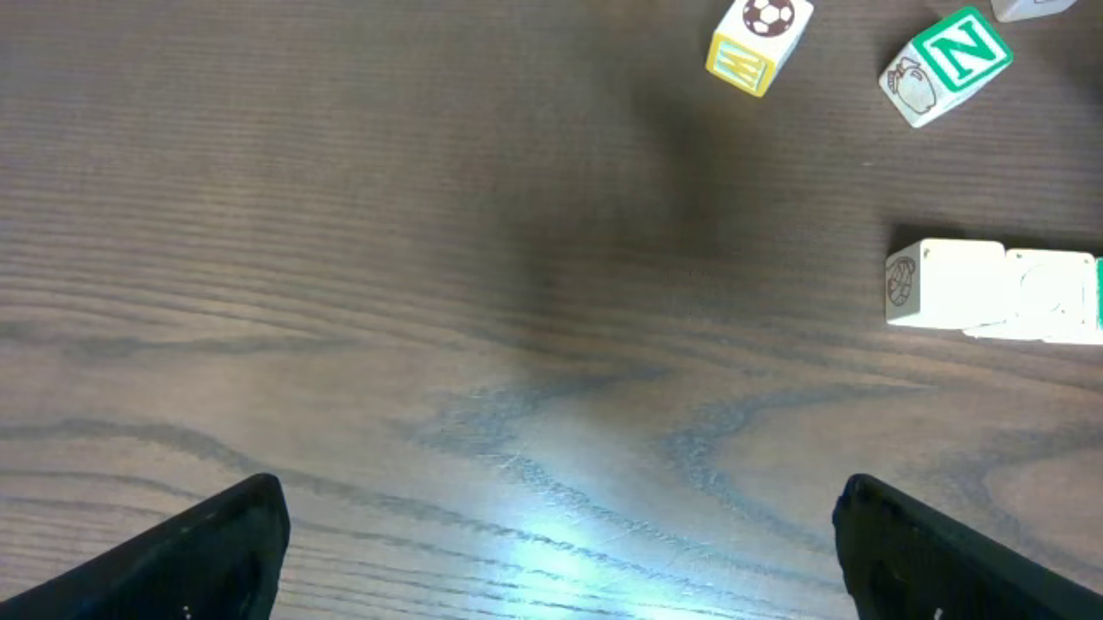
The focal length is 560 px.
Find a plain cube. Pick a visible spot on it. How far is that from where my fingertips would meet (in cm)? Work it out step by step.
Where the fingertips would meet: at (549, 509), depth ≈ 9.5 cm
Plain cube: at (943, 274), depth ≈ 20.8 cm
Ahead = object depth - fingertip depth = 20.8 - 9.5 = 11.3 cm
Right of the fingertips ≈ 14.6 cm
Down from the fingertips ≈ -4.7 cm
Straight-line distance = sqrt(ahead^2 + right^2 + down^2) = sqrt(11.3^2 + 14.6^2 + (-4.7)^2) = 19.1 cm
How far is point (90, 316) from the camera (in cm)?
28.2
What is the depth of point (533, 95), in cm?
27.1
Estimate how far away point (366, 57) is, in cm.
28.5
